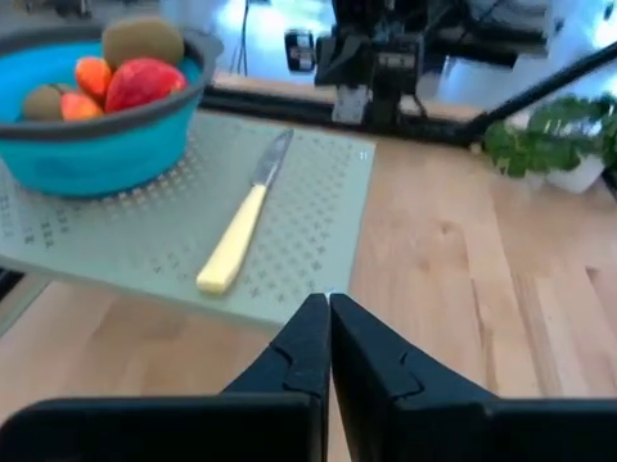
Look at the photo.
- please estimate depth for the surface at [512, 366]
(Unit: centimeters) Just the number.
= 41.0
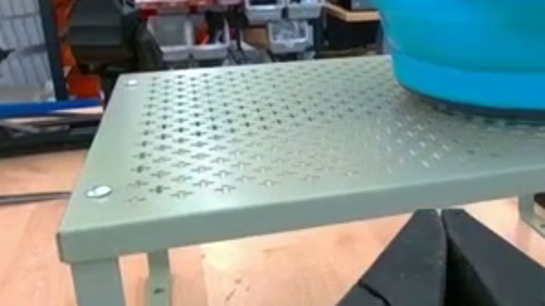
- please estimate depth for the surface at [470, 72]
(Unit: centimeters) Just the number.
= 26.9
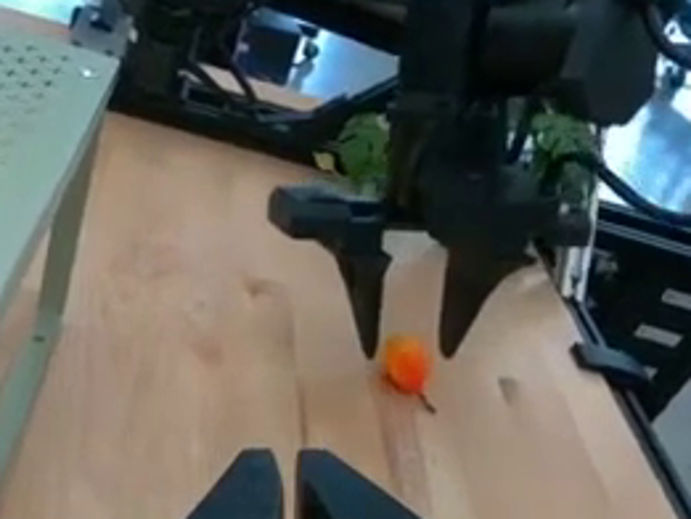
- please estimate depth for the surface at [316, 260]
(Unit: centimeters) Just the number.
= 63.2
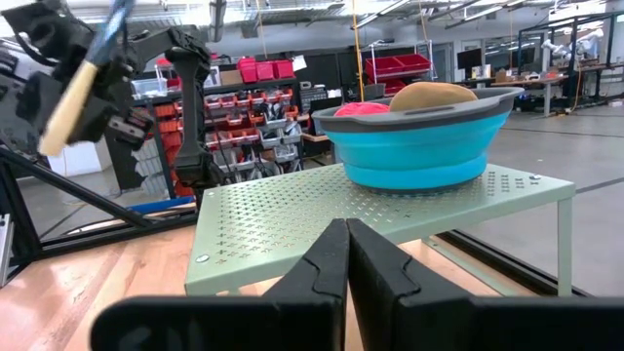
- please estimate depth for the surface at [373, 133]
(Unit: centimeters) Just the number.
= 25.3
